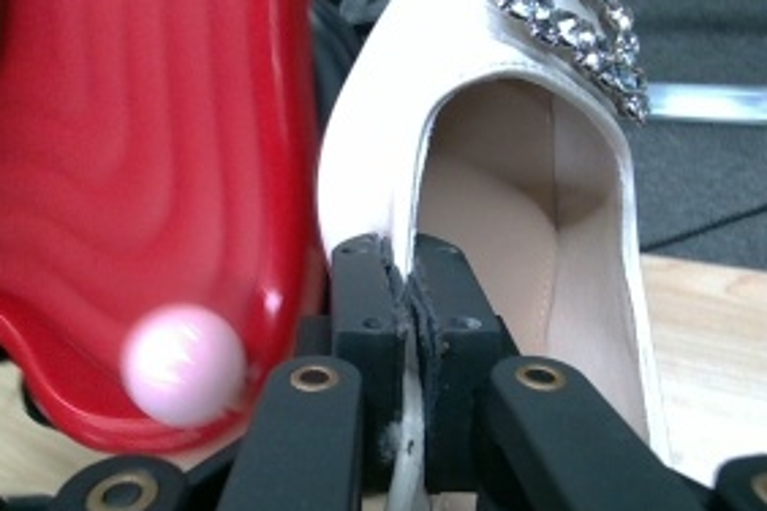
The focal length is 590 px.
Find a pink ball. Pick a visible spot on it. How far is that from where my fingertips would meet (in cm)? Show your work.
Where the fingertips would meet: pixel (390, 286), depth ≈ 11.2 cm
Pink ball: pixel (183, 354), depth ≈ 15.3 cm
Ahead = object depth - fingertip depth = 15.3 - 11.2 = 4.1 cm
Right of the fingertips ≈ -5.0 cm
Down from the fingertips ≈ 2.0 cm
Total distance = √(ahead² + right² + down²) = √(4.1² + (-5.0)² + 2.0²) = 6.8 cm
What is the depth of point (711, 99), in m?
1.248
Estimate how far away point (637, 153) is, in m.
1.246
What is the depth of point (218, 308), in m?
0.187
